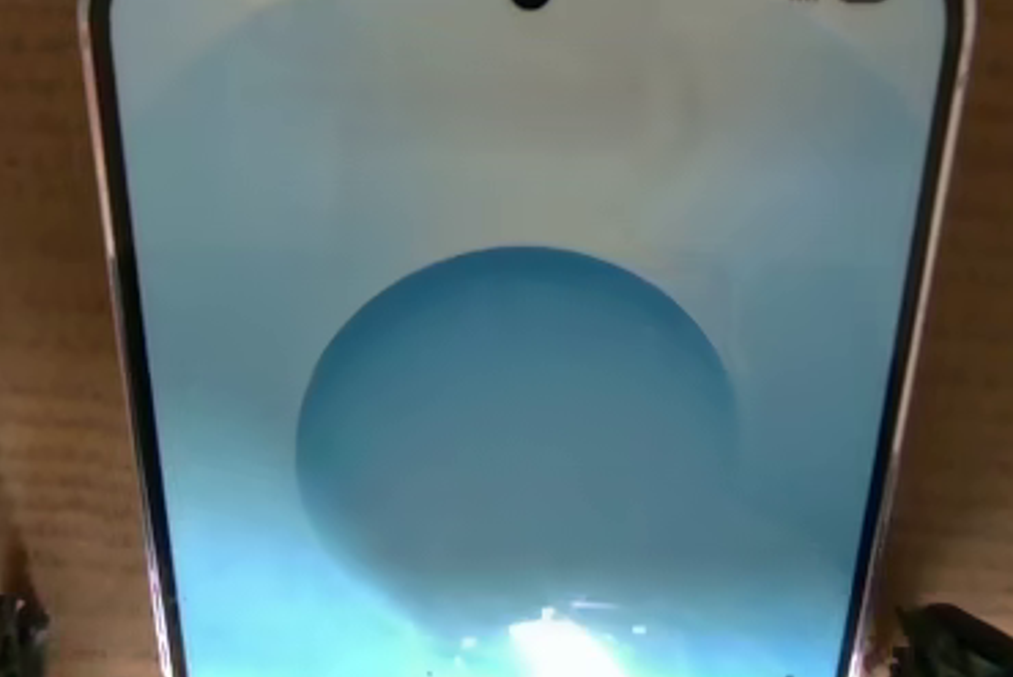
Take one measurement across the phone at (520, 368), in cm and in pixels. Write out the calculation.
True span ≈ 7.0 cm
Edges: (127, 368), (907, 368)
Span in the image = 907 − 127 = 780 px
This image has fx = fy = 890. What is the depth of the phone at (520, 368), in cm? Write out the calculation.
Depth = focal length × true span / span in the image = 890 × 7.0 / 780 = 8.0 cm
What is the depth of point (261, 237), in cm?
7.5
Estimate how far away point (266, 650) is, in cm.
8.8
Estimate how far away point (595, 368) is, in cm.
7.9
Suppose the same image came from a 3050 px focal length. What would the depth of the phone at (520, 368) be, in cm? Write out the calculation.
Depth = focal length × true span / span in the image = 3050 × 7.0 / 780 = 27.4 cm
